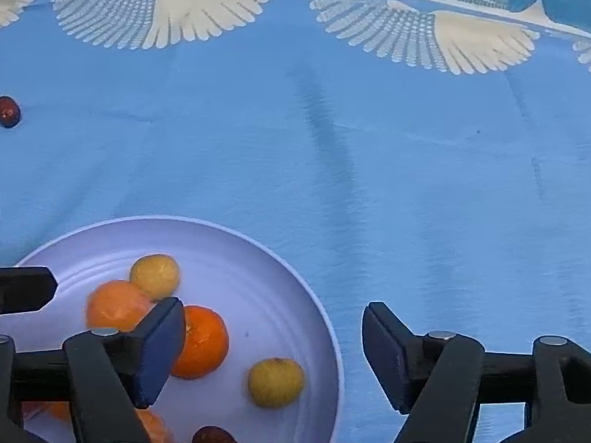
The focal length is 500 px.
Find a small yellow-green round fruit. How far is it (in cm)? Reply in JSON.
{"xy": [277, 380], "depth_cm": 22.7}
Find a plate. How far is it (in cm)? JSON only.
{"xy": [273, 313], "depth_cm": 26.6}
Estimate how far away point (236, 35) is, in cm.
48.2
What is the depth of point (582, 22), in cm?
53.2
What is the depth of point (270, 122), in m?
0.390
